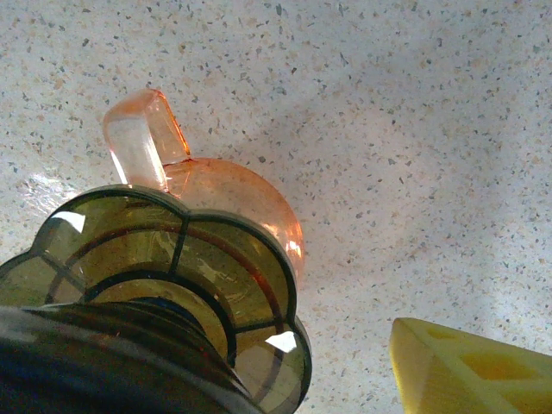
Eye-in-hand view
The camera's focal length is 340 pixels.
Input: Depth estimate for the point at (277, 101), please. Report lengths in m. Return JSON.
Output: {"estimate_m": 0.176}
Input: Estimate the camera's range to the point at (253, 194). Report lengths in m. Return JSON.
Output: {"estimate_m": 0.183}
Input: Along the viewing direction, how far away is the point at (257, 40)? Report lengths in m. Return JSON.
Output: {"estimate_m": 0.169}
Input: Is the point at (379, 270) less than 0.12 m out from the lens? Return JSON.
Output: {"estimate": false}
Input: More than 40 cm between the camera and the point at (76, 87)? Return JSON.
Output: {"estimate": false}
